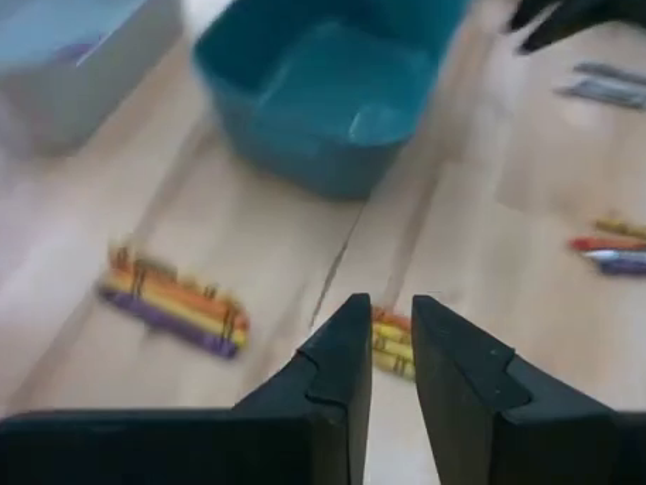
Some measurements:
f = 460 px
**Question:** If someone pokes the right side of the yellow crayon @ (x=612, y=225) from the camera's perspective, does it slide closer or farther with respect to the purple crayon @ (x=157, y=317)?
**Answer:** Closer

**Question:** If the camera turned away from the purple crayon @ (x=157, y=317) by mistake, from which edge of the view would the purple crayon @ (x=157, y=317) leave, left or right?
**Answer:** Left

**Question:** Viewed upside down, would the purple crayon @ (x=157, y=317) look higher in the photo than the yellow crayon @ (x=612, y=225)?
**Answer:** Yes

